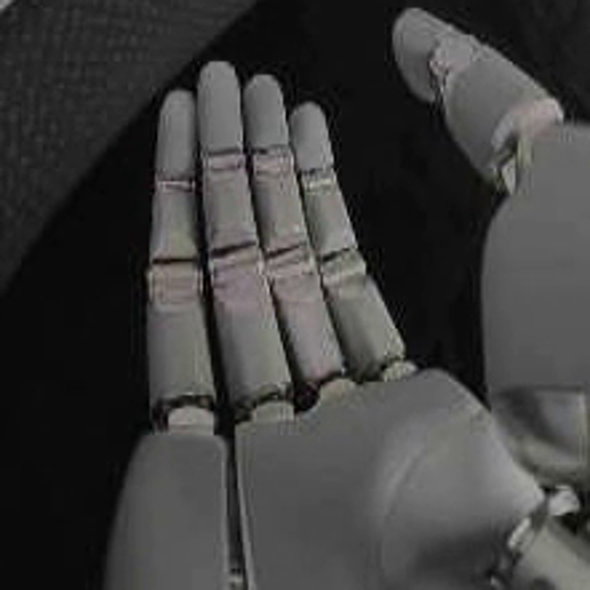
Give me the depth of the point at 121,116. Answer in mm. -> 224 mm
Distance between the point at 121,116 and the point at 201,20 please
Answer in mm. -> 76 mm
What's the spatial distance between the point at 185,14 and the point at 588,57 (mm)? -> 1184 mm
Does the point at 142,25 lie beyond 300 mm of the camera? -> no
